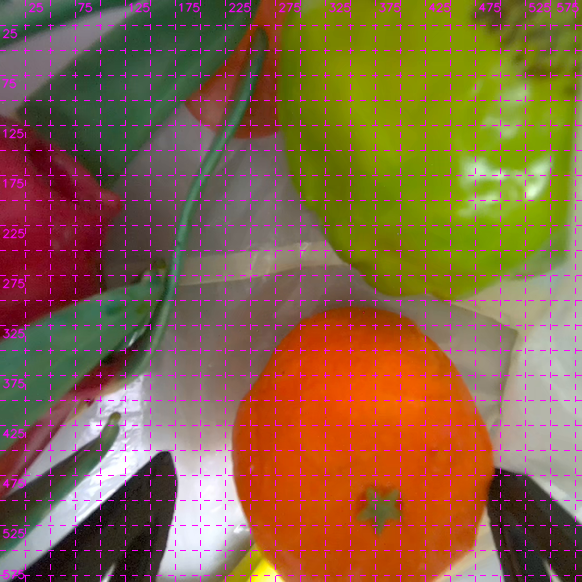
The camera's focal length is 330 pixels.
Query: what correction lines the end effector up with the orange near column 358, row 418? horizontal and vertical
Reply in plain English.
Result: 0.8 centimeters to the right and 2.5 centimeters up in the gripper's own frame.
